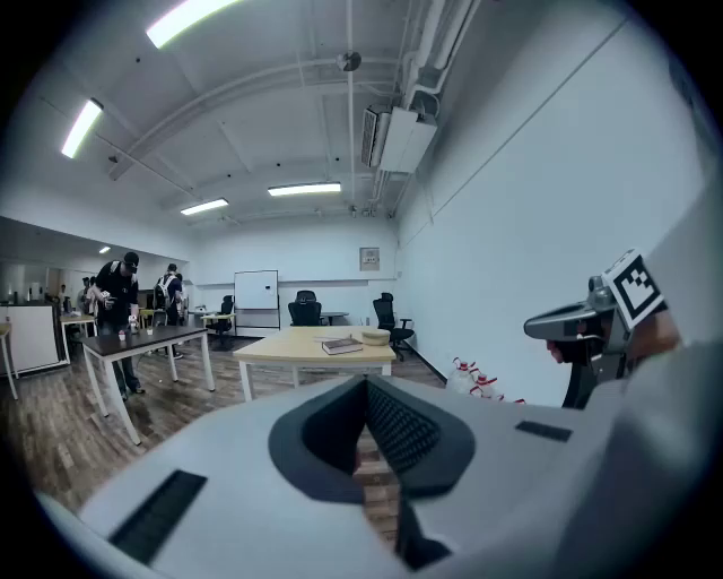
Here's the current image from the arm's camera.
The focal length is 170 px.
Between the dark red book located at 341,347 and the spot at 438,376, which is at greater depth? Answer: the spot at 438,376
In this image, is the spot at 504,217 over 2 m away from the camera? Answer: no
